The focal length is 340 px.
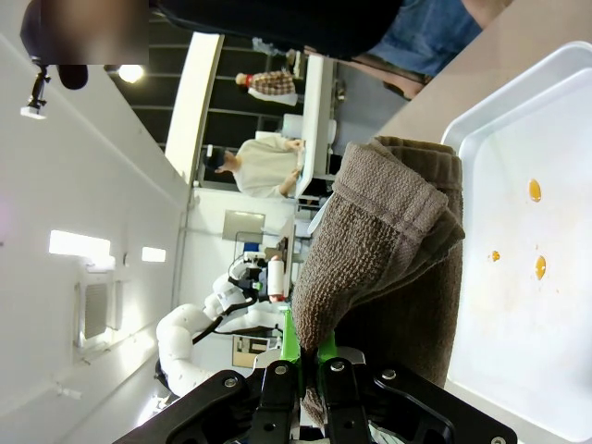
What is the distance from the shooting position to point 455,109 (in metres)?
0.444

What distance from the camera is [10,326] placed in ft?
4.856

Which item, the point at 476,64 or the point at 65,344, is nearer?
the point at 476,64

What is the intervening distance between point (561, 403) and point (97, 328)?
3331mm

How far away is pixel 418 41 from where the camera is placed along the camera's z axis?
0.522 metres

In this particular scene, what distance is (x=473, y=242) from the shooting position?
0.382 meters

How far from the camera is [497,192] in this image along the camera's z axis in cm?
34.3

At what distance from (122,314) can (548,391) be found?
12.395 feet

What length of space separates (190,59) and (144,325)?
450.9 cm

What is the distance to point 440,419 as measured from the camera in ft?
0.247

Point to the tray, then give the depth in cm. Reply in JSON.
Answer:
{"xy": [517, 140], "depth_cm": 30.8}

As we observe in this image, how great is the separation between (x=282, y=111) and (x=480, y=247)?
5863 millimetres

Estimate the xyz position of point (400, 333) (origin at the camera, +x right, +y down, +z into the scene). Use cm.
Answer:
(4.5, 4.5, 13.7)

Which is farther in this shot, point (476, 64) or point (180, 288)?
point (180, 288)

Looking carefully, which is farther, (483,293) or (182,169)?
(182,169)

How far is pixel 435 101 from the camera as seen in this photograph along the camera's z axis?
20.05 inches

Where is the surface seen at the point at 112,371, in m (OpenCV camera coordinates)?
(-1.882, 1.465, 2.915)

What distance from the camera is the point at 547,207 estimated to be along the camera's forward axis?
262mm
